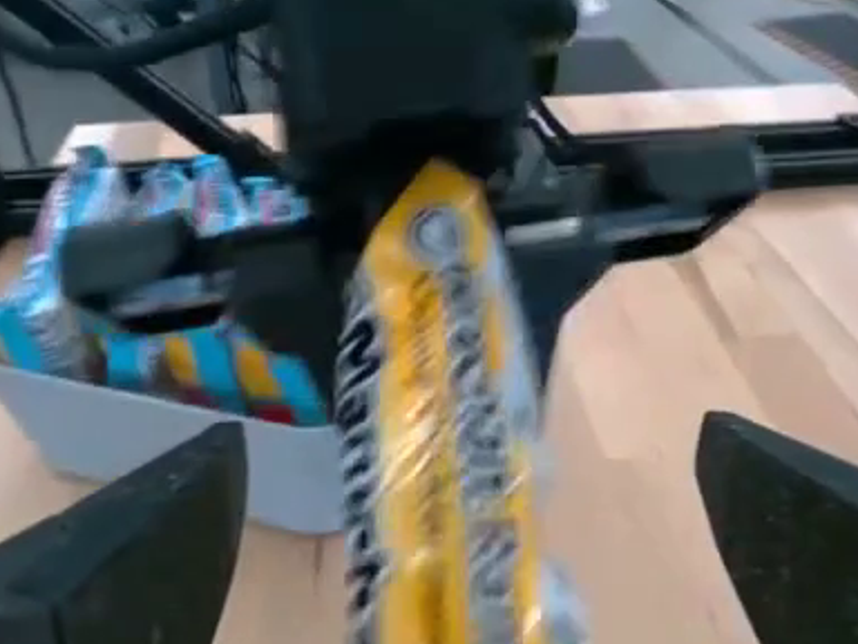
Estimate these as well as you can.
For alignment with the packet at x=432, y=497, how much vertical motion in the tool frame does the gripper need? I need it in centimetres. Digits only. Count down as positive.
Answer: 1.2
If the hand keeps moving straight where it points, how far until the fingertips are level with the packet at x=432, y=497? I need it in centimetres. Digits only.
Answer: 1.0
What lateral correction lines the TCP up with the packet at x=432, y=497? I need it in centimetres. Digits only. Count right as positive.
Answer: -0.5
